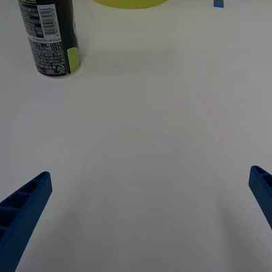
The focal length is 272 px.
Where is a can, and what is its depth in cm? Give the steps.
Location: (48, 26)
Edge pixels: (24, 28), (74, 18)
Apparent span = √((74 − 24)² + (28 − 18)²) = 51 px
Physical span ≈ 5.0 cm
Distance from the camera = focal length × physical span ÷ apparent span = 272 × 5.0 ÷ 51 = 26.7 cm
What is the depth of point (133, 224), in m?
0.189
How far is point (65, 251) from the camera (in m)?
0.174
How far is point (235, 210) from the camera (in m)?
0.201
